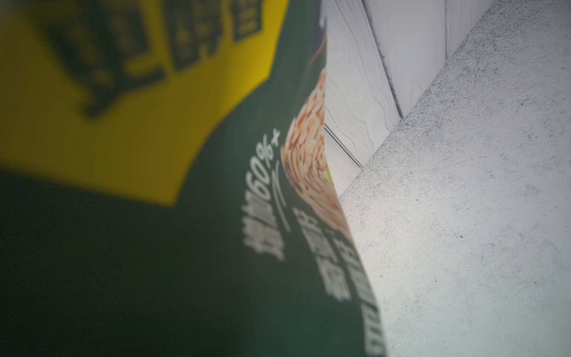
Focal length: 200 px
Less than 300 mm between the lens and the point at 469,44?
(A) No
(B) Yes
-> (A)
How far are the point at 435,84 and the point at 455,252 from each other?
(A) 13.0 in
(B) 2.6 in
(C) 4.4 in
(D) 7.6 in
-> (A)
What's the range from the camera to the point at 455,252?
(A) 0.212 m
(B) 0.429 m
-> (B)
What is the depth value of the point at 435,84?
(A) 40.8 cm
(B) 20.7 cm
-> (A)
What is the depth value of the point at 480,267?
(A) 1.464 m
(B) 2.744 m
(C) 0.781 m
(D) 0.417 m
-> (D)
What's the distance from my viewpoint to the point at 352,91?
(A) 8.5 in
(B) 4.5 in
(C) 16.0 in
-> (C)
